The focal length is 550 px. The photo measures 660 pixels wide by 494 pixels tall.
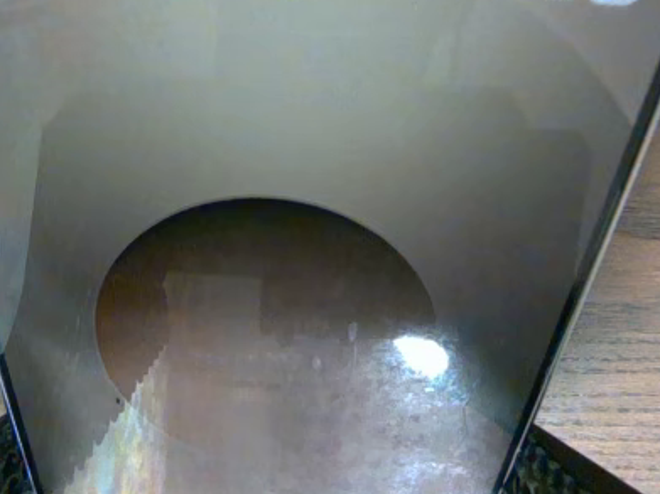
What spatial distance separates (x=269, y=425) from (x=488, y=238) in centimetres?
4.3

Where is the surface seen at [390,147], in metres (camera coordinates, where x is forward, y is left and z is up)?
(0.065, -0.007, 0.012)

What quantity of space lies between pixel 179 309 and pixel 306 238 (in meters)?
0.021

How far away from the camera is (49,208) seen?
6.6cm

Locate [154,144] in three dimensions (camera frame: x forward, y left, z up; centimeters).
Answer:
(6.3, 2.1, 1.2)

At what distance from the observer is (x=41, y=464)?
0.085 meters

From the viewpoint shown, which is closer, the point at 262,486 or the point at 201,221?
the point at 201,221

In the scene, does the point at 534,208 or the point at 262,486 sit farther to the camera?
the point at 262,486

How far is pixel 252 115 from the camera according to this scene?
62 mm

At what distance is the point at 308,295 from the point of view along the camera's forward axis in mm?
74

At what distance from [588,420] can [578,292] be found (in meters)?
0.030

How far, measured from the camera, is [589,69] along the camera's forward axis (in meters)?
0.063

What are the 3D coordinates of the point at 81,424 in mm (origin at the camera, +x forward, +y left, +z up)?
(83, 39, -28)

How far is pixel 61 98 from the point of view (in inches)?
2.36

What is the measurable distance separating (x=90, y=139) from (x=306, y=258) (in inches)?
1.19

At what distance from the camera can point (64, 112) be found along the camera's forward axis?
6.1 centimetres

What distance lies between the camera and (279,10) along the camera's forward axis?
0.057 metres

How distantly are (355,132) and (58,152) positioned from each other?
35mm

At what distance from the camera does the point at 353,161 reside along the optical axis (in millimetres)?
66

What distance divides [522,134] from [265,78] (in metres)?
0.030
